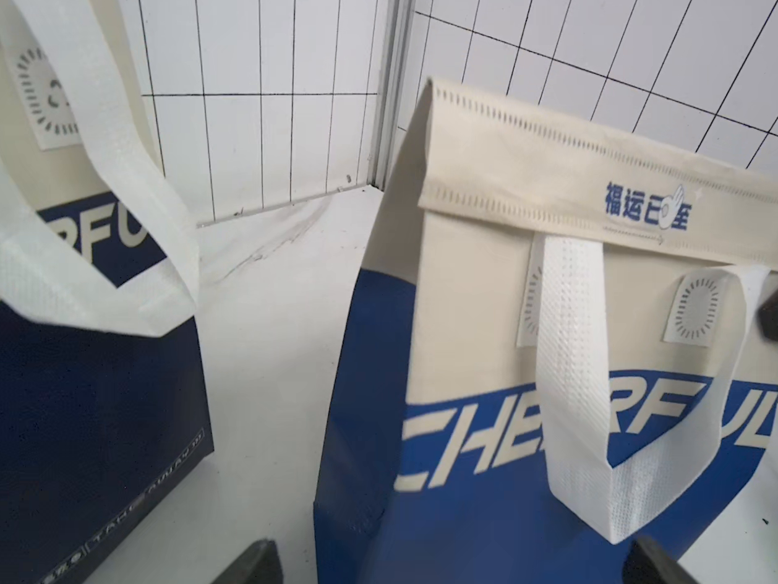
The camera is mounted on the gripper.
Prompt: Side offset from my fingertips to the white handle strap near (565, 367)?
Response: 0.040 m right

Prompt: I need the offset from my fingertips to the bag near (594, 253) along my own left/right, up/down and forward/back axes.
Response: 0.049 m right / 0.047 m up / 0.061 m forward

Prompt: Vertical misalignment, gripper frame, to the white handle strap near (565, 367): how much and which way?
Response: 0.018 m up

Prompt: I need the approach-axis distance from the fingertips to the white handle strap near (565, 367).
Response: 0.045 m

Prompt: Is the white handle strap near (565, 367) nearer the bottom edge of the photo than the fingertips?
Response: no

